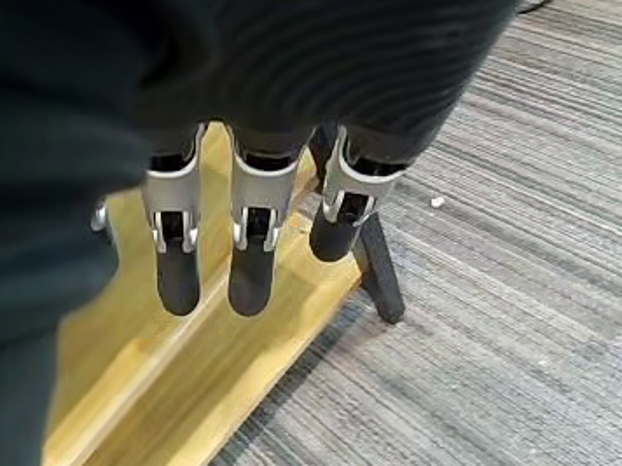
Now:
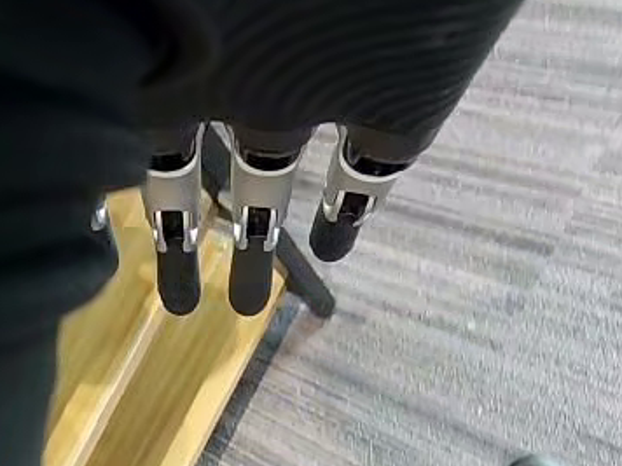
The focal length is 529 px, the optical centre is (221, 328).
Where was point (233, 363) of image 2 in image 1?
[287, 349]
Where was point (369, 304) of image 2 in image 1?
[439, 319]
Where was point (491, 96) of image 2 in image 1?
[615, 133]
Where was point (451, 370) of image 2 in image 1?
[511, 404]
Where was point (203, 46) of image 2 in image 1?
on the gripper
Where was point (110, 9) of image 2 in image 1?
on the gripper
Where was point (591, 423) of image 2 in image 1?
out of view
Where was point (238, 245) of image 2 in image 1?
on the gripper
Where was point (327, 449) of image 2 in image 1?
[362, 455]
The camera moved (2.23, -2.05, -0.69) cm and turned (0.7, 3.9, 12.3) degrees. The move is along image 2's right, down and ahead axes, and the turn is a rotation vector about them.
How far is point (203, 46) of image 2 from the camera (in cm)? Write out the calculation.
Same point in image 1: it moves with the camera, so can't triangulate
Depth: about 5.5 cm
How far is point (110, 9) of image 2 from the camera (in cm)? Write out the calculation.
Same point in image 1: it moves with the camera, so can't triangulate
Depth: about 4.3 cm
